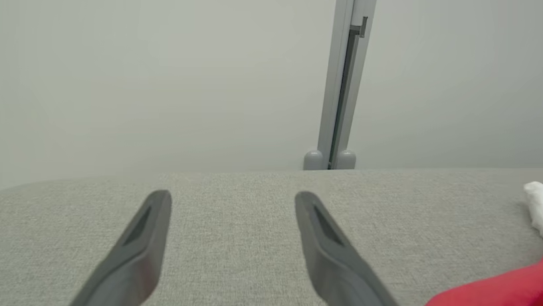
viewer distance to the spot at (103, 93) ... 62 cm
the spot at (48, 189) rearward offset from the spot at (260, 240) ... 9 cm
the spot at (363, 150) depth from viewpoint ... 72 cm
